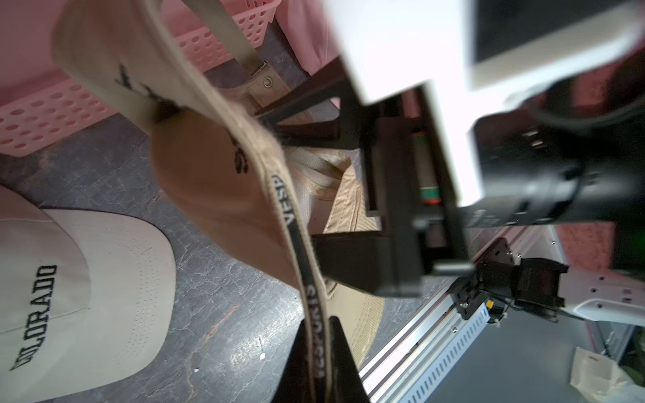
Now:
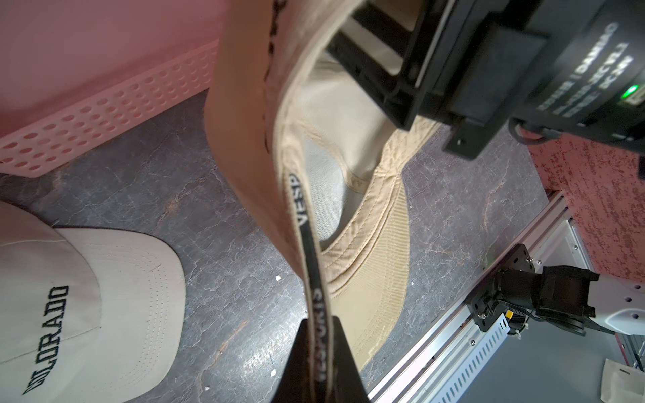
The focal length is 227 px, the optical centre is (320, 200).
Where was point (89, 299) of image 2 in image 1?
[77, 279]
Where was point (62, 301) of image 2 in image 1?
[51, 280]
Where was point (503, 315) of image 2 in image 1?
[484, 305]
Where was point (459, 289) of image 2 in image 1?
[442, 280]
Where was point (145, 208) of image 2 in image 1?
[135, 191]
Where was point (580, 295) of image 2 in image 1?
[552, 286]
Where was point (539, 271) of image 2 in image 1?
[518, 263]
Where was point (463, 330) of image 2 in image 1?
[446, 318]
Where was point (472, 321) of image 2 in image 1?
[454, 310]
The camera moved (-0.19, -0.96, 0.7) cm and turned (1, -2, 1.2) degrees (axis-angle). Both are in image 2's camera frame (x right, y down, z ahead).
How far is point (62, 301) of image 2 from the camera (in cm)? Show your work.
In image 1: (51, 280)
Lens distortion: small
Corrected for the turn = (51, 280) rotated by (-1, 2, -1.2) degrees = (69, 287)
Shift in y = 287 - 301 = -14 px
Pixels from centre = 287 - 200 = 87 px
Depth = (focal length * move down - pixels from centre * move ahead) / shift = (227 * (-0.96) - 87 * 0.7) / (-14) = (-217.92 - 60.9) / (-14) = -278.82 / (-14) = 19.9 cm
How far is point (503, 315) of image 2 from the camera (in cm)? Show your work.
In image 1: (484, 305)
Lens distortion: small
Corrected for the turn = (484, 305) rotated by (-1, 2, -1.2) degrees = (500, 309)
Shift in y = 309 - 315 = -6 px, too small to triangulate
Estimated depth ≈ 46.3 cm
